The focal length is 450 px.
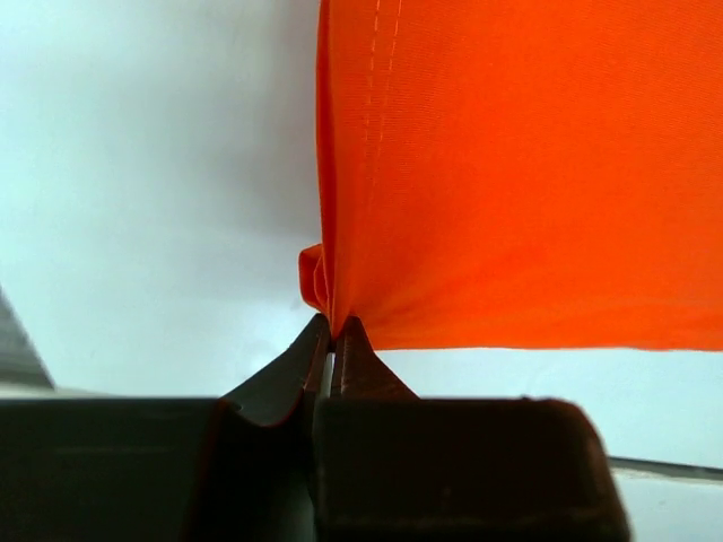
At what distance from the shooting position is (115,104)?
157 millimetres

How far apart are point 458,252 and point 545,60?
0.077m

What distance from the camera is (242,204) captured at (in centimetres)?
18.7

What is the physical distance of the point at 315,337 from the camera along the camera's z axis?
118 mm

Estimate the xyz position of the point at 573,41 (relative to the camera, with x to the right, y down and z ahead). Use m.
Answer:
(0.066, -0.071, 0.132)

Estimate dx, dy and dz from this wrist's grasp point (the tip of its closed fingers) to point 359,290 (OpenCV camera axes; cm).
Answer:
(0.8, -1.0, 4.0)

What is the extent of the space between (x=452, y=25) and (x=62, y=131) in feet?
0.477

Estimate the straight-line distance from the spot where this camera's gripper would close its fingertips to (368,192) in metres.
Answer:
0.052

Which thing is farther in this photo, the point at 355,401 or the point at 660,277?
the point at 660,277

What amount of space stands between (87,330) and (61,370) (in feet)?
0.199

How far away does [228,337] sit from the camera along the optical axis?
10.09 inches

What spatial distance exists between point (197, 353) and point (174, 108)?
15.9cm

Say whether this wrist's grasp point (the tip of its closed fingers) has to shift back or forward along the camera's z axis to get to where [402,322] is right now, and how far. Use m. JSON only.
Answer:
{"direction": "forward", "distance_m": 0.058}

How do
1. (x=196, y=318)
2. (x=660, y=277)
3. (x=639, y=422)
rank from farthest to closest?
(x=639, y=422) > (x=196, y=318) > (x=660, y=277)

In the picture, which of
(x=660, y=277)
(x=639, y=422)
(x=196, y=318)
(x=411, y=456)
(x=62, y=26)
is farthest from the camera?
(x=639, y=422)

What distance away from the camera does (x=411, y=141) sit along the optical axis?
0.155 m

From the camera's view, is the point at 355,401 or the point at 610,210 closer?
the point at 355,401

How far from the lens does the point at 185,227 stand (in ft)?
0.649

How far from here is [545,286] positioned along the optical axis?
0.199 metres

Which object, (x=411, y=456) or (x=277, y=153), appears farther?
(x=277, y=153)

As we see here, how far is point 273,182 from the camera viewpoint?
0.584ft

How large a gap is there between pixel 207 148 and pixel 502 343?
17.1 centimetres

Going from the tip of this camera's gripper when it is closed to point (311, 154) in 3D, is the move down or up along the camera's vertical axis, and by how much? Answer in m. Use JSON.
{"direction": "up", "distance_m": 0.063}

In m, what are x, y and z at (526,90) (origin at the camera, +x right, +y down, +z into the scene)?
(0.057, -0.060, 0.143)

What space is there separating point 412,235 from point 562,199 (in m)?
0.059

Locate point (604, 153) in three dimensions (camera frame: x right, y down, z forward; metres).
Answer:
(0.091, -0.044, 0.158)

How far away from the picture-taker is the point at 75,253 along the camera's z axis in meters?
0.213
